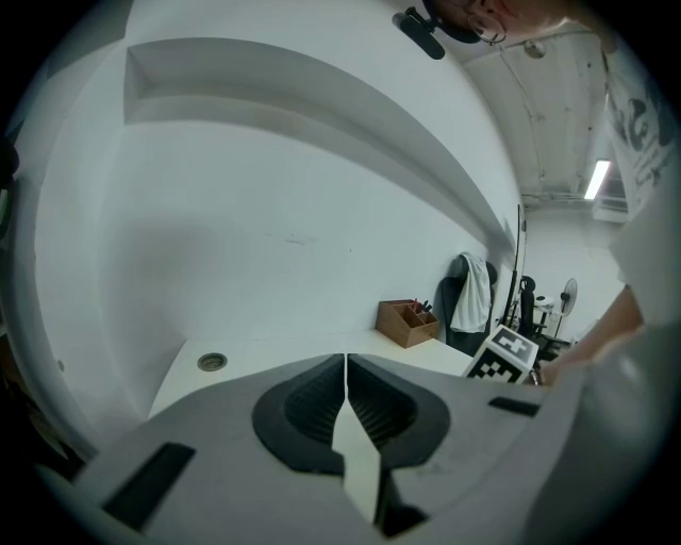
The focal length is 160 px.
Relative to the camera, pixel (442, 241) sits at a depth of 30.9 inches.
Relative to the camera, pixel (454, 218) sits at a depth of 33.0 inches.
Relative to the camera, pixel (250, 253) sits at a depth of 14.8 inches.
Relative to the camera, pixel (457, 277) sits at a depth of 32.5 inches.
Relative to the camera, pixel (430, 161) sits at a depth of 22.4 inches.
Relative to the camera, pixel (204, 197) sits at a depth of 11.8 inches.
